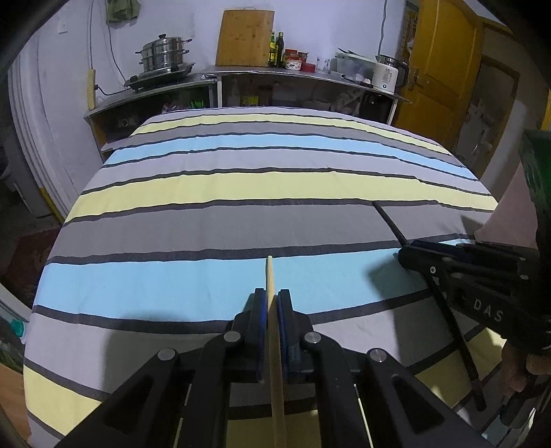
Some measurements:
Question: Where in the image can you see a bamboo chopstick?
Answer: <270, 276>

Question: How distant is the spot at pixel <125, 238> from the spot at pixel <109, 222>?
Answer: 3.5 cm

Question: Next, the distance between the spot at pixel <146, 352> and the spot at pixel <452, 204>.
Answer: 37.0 cm

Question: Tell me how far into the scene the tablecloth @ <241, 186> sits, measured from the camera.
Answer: 19.2 cm

